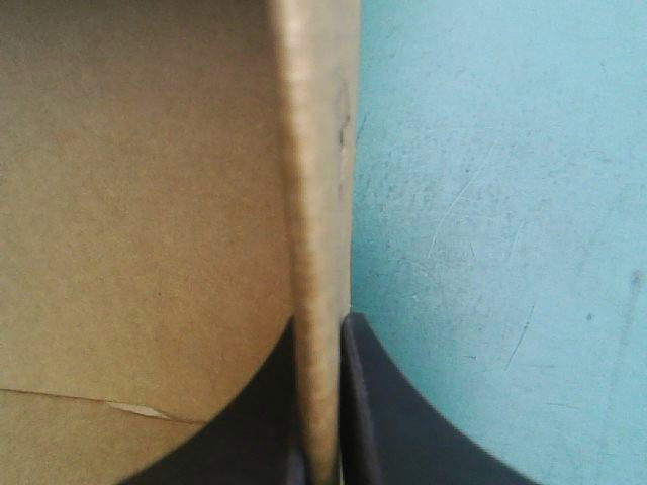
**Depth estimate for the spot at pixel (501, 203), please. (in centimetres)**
32.8 cm

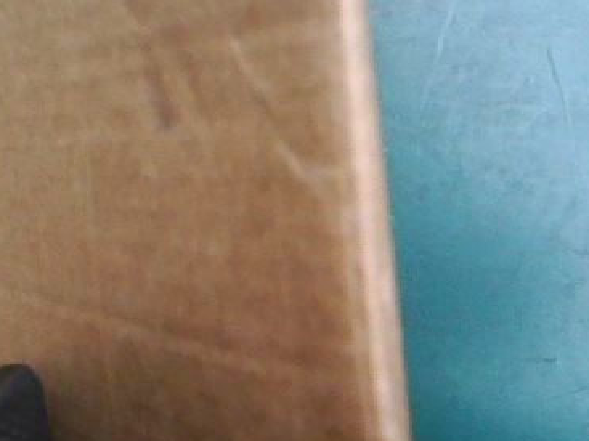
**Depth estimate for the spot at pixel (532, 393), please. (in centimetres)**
18.2 cm

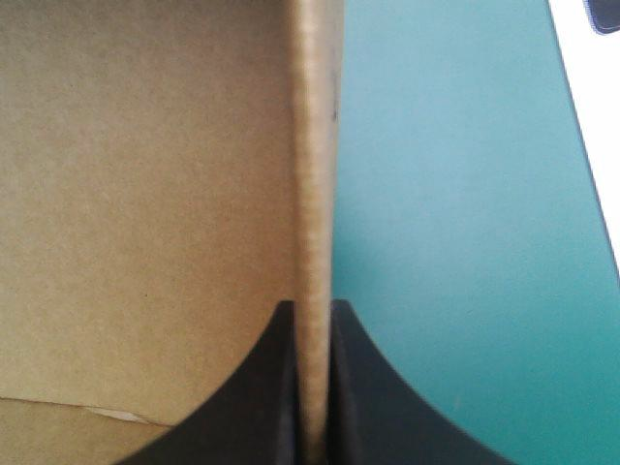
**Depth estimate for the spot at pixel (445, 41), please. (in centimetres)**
23.9 cm

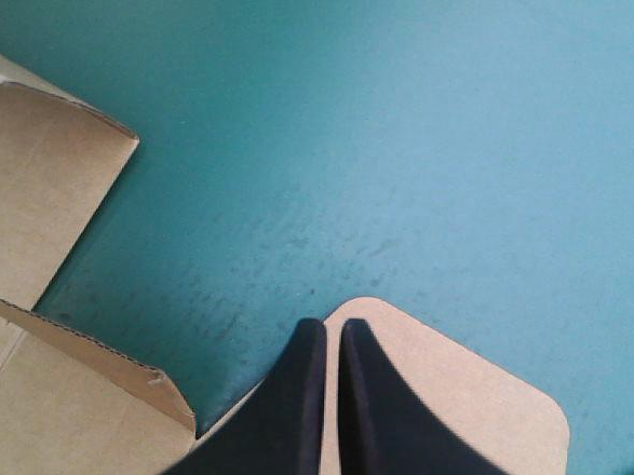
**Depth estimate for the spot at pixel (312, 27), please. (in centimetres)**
28.5 cm

